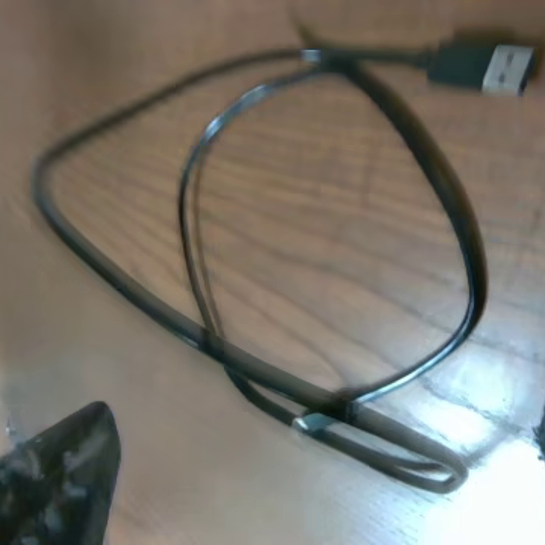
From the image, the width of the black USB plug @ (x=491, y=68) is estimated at 14 mm.
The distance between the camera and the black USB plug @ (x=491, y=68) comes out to 160 mm.
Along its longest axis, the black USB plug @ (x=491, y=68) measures 36 mm.
